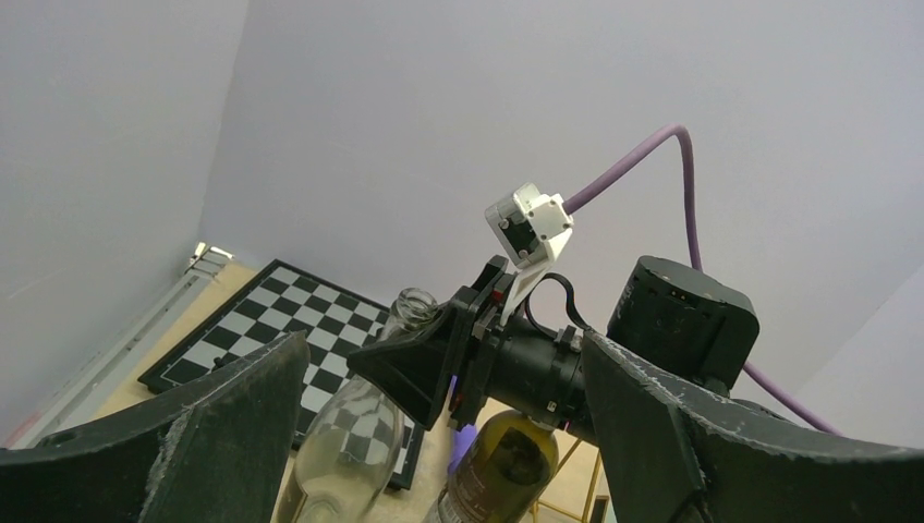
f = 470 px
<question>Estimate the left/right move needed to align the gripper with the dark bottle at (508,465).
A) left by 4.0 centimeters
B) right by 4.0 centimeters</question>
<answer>B) right by 4.0 centimeters</answer>
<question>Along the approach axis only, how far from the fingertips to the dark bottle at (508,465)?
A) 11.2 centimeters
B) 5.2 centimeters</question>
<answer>B) 5.2 centimeters</answer>
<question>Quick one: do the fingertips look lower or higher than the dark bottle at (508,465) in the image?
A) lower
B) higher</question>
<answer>B) higher</answer>
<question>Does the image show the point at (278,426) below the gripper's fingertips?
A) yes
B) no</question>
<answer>A) yes</answer>
